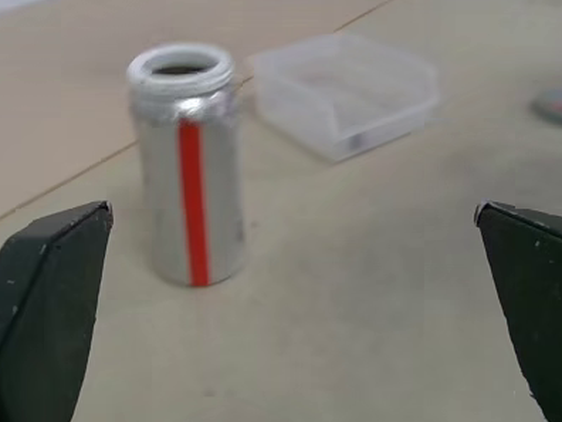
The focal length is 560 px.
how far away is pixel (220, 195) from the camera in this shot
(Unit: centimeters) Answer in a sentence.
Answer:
In this image, the depth of pixel (220, 195) is roughly 25.6 cm.
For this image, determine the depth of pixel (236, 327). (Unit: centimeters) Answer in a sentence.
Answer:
In camera coordinates, pixel (236, 327) has a depth of 24.7 cm.
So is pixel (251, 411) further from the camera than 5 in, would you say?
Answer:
Yes.
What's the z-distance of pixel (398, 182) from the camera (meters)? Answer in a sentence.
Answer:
The range from the camera to pixel (398, 182) is 0.337 m.
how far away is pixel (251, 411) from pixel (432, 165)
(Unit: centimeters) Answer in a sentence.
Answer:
The Euclidean distance from pixel (432, 165) to pixel (251, 411) measures 20.2 cm.
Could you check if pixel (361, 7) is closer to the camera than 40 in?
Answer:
Yes.
